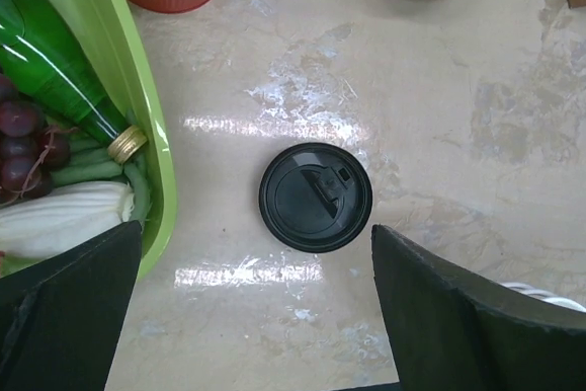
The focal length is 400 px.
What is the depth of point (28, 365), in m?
0.080
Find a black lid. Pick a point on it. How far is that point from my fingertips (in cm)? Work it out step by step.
Where the fingertips would meet: at (254, 233), depth ≈ 14.8 cm
Black lid: at (316, 187), depth ≈ 33.9 cm
Ahead = object depth − fingertip depth = 33.9 − 14.8 = 19.1 cm
Right of the fingertips ≈ 4.2 cm
Down from the fingertips ≈ -0.8 cm
Straight-line distance = √(ahead² + right² + down²) = √(19.1² + 4.2² + (-0.8)²) = 19.6 cm
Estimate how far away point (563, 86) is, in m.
0.427
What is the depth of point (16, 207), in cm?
25.0
